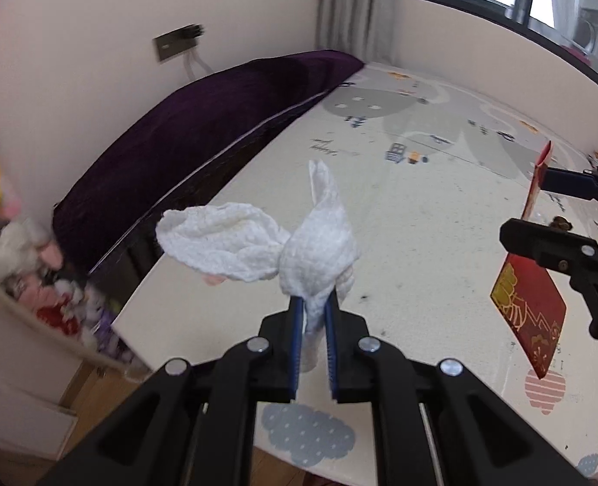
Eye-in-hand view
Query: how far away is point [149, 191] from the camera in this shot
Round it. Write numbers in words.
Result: fifty-seven centimetres
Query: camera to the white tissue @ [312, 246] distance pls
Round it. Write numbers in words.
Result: eleven centimetres
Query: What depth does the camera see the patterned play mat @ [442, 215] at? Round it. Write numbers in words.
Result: fifty-nine centimetres
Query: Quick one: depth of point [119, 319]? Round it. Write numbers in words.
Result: forty-eight centimetres
